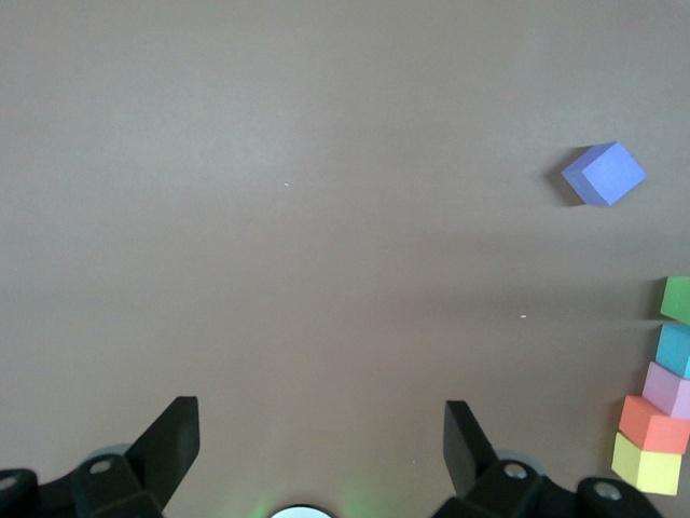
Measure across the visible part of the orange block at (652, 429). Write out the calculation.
Physical size ≈ 6.3 cm
Edge pixels: (643, 449), (662, 411)
Size in pixels = √((662 − 643)² + (449 − 411)²) = 42 px
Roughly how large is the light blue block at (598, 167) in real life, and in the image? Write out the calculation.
Physical size ≈ 8.0 cm
Edge pixels: (585, 151), (622, 196)
Size in pixels = √((622 − 585)² + (196 − 151)²) = 58 px
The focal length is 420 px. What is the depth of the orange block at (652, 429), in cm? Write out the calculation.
Distance = focal length × physical size / size in pixels = 420 × 6.3 / 42 = 63.0 cm
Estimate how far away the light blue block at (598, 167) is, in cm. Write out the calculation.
Distance = focal length × physical size / size in pixels = 420 × 8.0 / 58 = 57.9 cm
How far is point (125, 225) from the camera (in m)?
0.630
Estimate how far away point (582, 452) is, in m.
0.685
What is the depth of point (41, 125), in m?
0.605
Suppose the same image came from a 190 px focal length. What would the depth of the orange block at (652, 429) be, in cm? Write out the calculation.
Distance = focal length × physical size / size in pixels = 190 × 6.3 / 42 = 28.5 cm
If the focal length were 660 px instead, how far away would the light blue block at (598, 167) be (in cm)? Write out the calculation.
Distance = focal length × physical size / size in pixels = 660 × 8.0 / 58 = 91.0 cm
